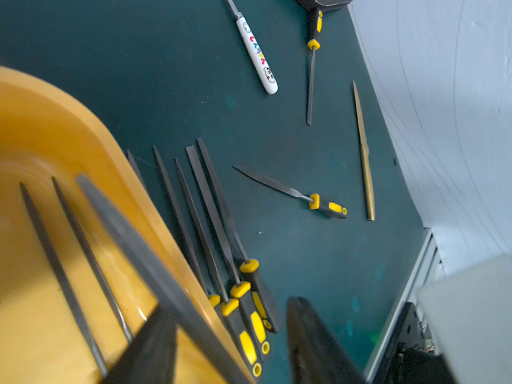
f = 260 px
Q1. Is the tool tip left of the gold blade near [364, 156]?
A1. Yes

Q2. How should the TCP move, along its own three axes, to reach the white-handled spoon near [253, 45]? Reply in plain English.
A2. It's 1.8 cm right, 7.5 cm up and 23.5 cm forward.

Q3. Are you pointing at the lone file near [289, 190] closely enough that the miss is under 3 cm?
A3. No

Q4. From this vantage point, how far off is the gold blade near [364, 156]? Reply in plain English.
A4. Looks like 39.8 cm.

